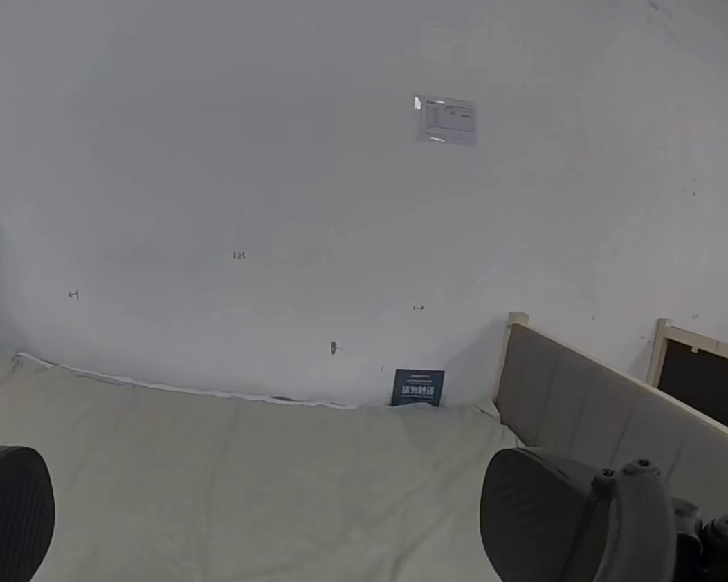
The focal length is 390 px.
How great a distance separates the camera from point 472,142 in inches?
50.13

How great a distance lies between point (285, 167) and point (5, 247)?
120.5 cm

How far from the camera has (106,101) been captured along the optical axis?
1.102m

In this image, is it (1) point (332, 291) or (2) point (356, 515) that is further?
(1) point (332, 291)

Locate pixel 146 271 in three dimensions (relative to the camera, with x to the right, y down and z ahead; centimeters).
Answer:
(-74.2, -6.3, 120.7)

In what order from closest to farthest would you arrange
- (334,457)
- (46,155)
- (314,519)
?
(314,519) → (334,457) → (46,155)

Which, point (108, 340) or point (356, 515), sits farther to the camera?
point (108, 340)

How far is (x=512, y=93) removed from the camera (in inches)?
49.79

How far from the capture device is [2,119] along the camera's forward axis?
1.033 meters

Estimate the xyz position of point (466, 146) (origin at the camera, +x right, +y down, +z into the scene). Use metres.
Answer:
(0.367, -0.477, 1.273)

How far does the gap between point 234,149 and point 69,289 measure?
82.3cm

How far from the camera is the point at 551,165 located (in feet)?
4.322

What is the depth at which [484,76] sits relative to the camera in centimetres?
124.5

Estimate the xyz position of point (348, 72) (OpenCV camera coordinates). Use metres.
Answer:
(-0.022, -0.728, 1.193)

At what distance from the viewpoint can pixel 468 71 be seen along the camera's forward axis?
1237 mm

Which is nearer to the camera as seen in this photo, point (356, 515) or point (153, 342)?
point (356, 515)

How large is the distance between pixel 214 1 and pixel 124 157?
681 millimetres

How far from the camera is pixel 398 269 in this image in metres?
1.302

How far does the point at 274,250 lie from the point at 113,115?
2.582 ft

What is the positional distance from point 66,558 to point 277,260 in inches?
40.20

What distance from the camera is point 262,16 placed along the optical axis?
44.55 inches

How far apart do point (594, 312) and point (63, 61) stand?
2.320 meters

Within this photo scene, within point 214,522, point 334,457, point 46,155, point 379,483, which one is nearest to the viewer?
point 214,522
